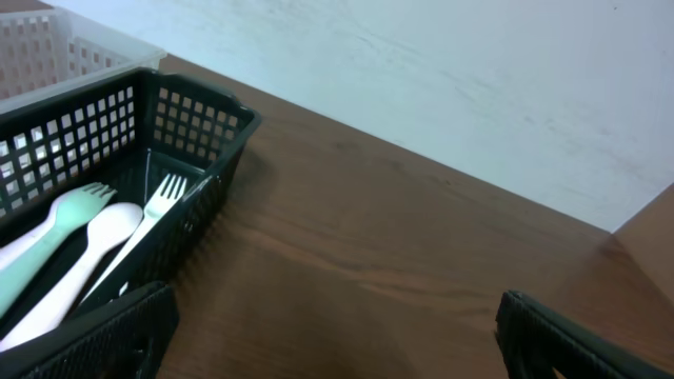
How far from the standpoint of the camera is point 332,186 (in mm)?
435

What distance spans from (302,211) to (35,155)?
229 mm

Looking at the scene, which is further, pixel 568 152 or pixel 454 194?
pixel 568 152

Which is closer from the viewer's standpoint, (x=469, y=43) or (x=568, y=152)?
(x=469, y=43)

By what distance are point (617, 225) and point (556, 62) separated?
0.365 m

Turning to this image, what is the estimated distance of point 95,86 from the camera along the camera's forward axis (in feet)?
0.876

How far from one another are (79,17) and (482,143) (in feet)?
1.938

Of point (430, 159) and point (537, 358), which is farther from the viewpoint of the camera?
point (430, 159)

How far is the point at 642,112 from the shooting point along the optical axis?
551 mm

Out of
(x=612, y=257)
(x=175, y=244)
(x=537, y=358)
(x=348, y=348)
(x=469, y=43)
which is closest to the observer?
(x=537, y=358)

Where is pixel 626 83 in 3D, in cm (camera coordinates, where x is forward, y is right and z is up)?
(53.1, 45.9, 16.4)

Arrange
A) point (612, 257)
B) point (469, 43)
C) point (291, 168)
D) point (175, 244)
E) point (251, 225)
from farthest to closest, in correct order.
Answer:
1. point (612, 257)
2. point (469, 43)
3. point (291, 168)
4. point (251, 225)
5. point (175, 244)

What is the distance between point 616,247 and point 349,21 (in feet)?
2.025

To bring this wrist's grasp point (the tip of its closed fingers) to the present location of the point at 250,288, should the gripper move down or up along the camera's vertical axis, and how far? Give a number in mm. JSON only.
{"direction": "down", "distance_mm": 47}

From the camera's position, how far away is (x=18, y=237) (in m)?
0.233

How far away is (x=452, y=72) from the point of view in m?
0.547

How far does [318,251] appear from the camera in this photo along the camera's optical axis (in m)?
0.337

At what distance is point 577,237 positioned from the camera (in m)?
0.589

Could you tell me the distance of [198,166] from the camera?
361 millimetres

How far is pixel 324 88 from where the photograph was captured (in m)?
0.581

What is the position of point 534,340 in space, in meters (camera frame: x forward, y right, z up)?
(0.079, 0.047, -0.036)

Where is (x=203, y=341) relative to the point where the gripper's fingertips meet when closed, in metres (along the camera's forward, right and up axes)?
(0.135, -0.088, -0.069)

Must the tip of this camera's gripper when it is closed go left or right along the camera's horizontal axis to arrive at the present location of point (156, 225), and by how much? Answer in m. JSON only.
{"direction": "left", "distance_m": 0.096}

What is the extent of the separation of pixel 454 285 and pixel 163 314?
336 millimetres

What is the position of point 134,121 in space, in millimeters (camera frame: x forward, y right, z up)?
(330, -194, 64)

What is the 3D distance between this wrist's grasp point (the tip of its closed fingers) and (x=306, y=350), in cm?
17.9

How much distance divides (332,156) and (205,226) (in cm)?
23.5
